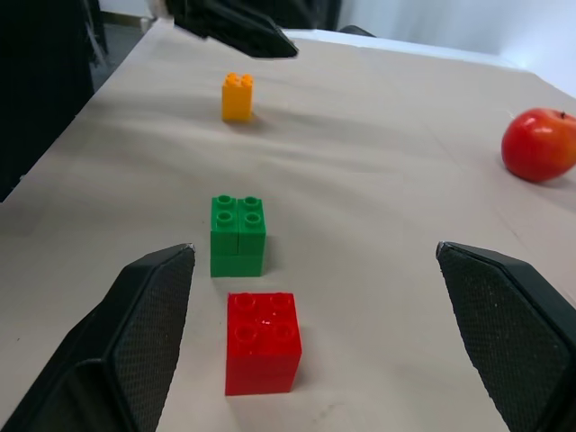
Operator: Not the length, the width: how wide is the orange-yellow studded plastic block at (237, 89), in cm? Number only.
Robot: 2.9
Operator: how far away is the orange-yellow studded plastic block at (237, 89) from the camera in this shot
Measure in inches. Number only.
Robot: 13.8
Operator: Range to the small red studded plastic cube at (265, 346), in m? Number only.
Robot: 0.146
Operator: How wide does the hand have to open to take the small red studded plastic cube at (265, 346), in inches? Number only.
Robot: 1.2
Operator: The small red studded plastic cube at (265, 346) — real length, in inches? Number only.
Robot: 1.8
